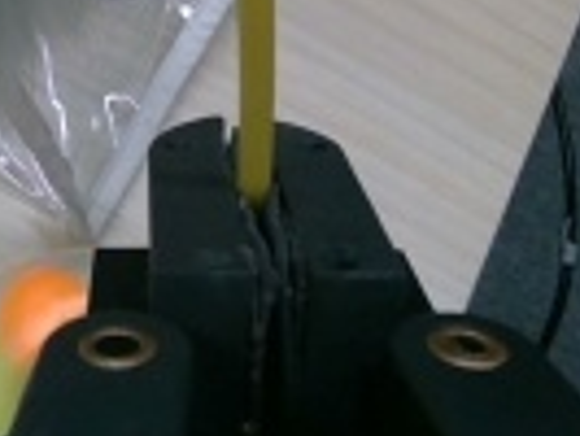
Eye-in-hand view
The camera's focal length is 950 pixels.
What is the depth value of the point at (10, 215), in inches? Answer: 12.1 inches
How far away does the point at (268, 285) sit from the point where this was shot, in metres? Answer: 0.087 metres
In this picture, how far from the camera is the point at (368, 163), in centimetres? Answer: 35.3 centimetres
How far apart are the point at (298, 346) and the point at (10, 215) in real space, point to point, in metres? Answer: 0.245 metres
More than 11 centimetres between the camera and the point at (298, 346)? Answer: no
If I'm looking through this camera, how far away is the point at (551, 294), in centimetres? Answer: 107.3 centimetres
